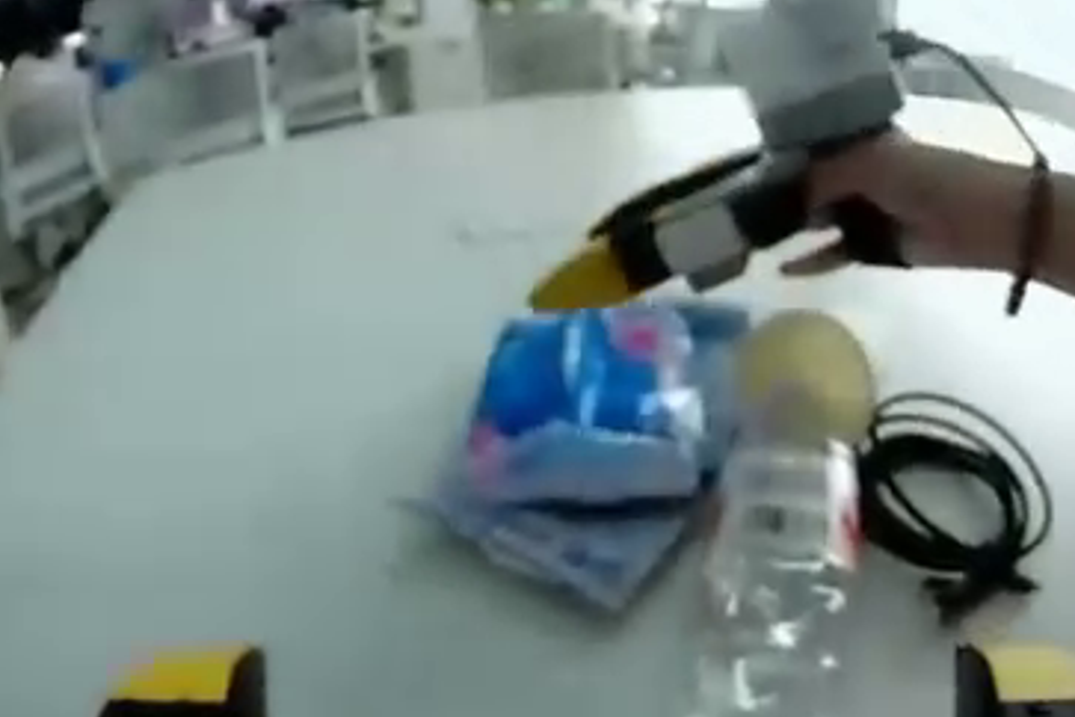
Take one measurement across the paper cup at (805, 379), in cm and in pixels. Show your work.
Physical size ~ 6.2 cm
Opposite edges: (738, 379), (875, 379)
Size in pixels = 875 - 738 = 137 px
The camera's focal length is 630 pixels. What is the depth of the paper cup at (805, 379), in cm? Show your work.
Distance from the camera = focal length * physical size / size in pixels = 630 * 6.2 / 137 = 28.5 cm
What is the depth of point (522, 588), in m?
0.240
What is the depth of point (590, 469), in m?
0.243
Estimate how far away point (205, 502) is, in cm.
26.6
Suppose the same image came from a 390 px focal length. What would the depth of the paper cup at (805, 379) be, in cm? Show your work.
Distance from the camera = focal length * physical size / size in pixels = 390 * 6.2 / 137 = 17.6 cm
